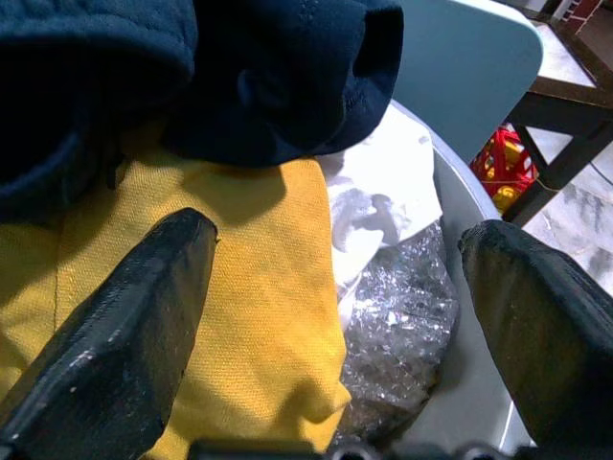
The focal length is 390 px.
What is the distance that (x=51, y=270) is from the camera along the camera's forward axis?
108mm

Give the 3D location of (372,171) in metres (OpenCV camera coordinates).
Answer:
(0.032, -0.026, 0.184)

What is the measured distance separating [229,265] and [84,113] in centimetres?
6.0

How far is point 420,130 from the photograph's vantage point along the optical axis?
0.706 feet

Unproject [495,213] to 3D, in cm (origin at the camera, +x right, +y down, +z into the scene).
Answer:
(10.6, -0.7, 21.2)

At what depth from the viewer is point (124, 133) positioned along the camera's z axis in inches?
4.64

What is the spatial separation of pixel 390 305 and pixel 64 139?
0.512ft

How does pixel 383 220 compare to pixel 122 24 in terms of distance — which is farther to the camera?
pixel 383 220

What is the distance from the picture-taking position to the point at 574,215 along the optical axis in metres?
1.031

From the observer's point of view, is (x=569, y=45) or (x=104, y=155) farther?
(x=569, y=45)

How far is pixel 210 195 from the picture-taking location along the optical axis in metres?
0.125

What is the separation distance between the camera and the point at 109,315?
61 millimetres

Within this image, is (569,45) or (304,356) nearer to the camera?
(304,356)

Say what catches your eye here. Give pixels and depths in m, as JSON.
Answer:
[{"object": "yellow cloth", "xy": [249, 287], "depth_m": 0.127}]

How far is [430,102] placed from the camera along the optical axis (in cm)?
27.3

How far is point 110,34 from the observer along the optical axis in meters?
0.071

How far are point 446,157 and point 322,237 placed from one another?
0.427 feet

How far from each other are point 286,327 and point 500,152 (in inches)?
35.43
